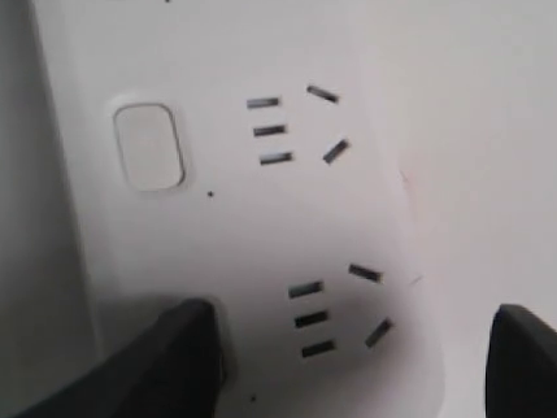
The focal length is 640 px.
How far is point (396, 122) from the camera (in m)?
0.167
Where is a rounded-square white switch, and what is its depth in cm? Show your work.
Location: (151, 153)
Endpoints: (140, 105), (157, 189)
Size in pixels = sqrt((157 - 140)^2 + (189 - 105)^2) = 86 px
Real size: about 1.6 cm
Depth = focal length * real size / size in pixels = 640 * 1.6 / 86 = 11.9 cm
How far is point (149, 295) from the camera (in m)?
0.112
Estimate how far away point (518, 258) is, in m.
0.176
